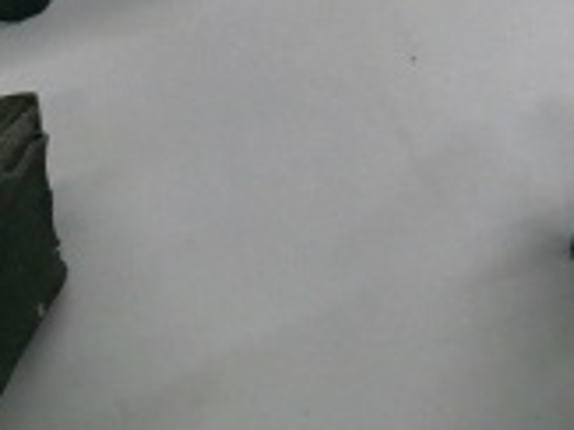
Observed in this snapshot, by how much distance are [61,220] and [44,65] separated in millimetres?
26

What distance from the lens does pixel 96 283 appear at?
10.2 centimetres

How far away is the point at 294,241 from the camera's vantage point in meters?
0.105

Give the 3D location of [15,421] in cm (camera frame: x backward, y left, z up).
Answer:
(-9.5, 3.3, -2.5)

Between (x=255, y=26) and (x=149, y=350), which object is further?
(x=255, y=26)

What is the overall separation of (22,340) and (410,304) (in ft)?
0.160

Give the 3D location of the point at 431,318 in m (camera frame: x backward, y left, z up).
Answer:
(-0.102, -0.019, -0.013)

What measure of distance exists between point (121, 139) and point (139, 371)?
0.111 feet

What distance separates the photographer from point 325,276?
0.104 m

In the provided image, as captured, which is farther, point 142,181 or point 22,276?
point 142,181

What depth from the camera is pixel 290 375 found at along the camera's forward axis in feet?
0.323

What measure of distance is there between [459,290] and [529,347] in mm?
11

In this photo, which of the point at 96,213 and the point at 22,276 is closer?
the point at 22,276

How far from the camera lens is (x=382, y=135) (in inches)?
4.42

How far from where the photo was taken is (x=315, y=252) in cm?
10.5

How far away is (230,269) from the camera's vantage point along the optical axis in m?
0.103

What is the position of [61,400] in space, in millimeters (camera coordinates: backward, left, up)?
(-96, 28, -23)

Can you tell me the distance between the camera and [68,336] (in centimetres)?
9.9

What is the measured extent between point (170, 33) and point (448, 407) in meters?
0.068

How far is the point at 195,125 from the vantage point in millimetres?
112

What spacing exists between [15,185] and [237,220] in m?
0.034
